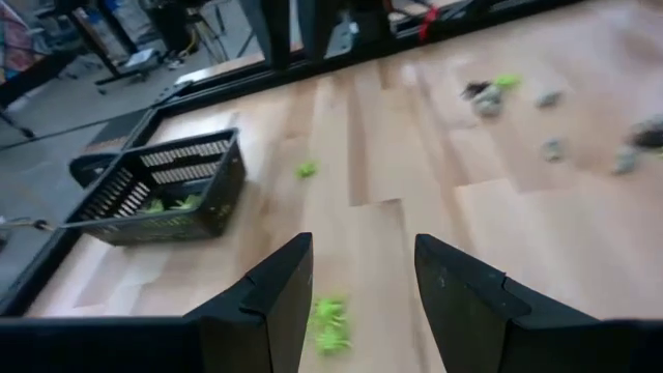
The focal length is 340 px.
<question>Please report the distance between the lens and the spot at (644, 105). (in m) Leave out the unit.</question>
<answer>0.272</answer>
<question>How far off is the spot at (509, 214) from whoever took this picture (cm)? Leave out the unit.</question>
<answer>23.8</answer>
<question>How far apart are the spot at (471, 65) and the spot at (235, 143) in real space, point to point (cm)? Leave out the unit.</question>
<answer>28.4</answer>
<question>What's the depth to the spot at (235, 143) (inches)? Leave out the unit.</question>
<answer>12.9</answer>
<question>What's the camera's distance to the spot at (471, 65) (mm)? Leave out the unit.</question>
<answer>393</answer>
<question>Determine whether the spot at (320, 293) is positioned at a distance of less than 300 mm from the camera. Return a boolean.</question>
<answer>true</answer>
